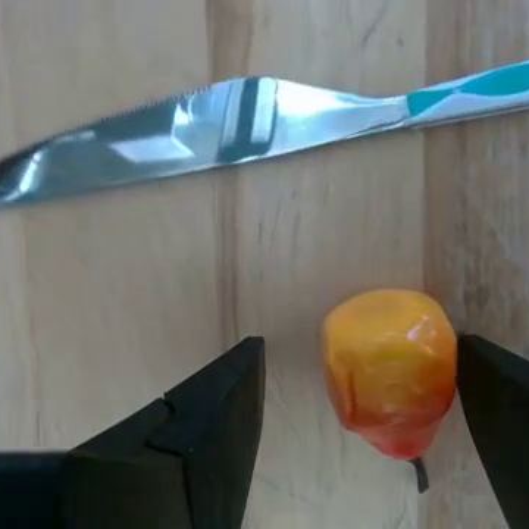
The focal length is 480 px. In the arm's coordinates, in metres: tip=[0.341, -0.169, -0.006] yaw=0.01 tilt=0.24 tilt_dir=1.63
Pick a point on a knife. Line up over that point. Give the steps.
Knife: at (250, 118)
Where the gripper would land: (359, 352)
Error right in the picture ~ -0.024 m
Error up in the picture ~ 0.052 m
Picture right, in the arm's axes = (cos(yaw), sin(yaw)) = (cos(0.01), sin(0.01)) = (1.000, 0.010)
Picture up, in the arm's axes = (-sin(yaw), cos(yaw)) = (-0.010, 1.000)
Move = error right * picture right + error up * picture up = -0.024 * (1.000, 0.010) + 0.052 * (-0.010, 1.000) = (-0.025, 0.052) m
Goal = tip + move = (0.341, -0.169) + (-0.025, 0.052) = (0.316, -0.117) m
Distance to move = sqrt((-0.025)**2 + 0.052**2) = 0.058 m
Lined up to begin with (within 0.02 m)? 0.058 >= 0.02, so no
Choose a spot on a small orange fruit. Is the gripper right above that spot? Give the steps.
Small orange fruit: at (388, 328)
Where the gripper would land: (359, 352)
Error right in the picture ~ 0.004 m
Error up in the picture ~ 0.010 m
Picture right, in the arm's axes = (cos(yaw), sin(yaw)) = (cos(0.01), sin(0.01)) = (1.000, 0.010)
Picture up, in the arm's axes = (-sin(yaw), cos(yaw)) = (-0.010, 1.000)
Move = error right * picture right + error up * picture up = 0.004 * (1.000, 0.010) + 0.010 * (-0.010, 1.000) = (0.004, 0.010) m
Goal = tip + move = (0.341, -0.169) + (0.004, 0.010) = (0.345, -0.159) m
Distance to move = sqrt(0.004**2 + 0.010**2) = 0.011 m
Lined up (within 0.02 m)? 0.011 < 0.02, so yes
